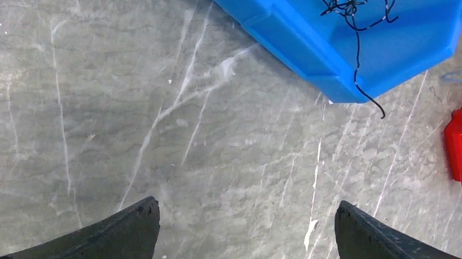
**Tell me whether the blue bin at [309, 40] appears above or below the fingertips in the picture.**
Above.

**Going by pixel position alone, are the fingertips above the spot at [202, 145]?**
No.

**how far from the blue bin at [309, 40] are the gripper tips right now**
Approximately 12.5cm.

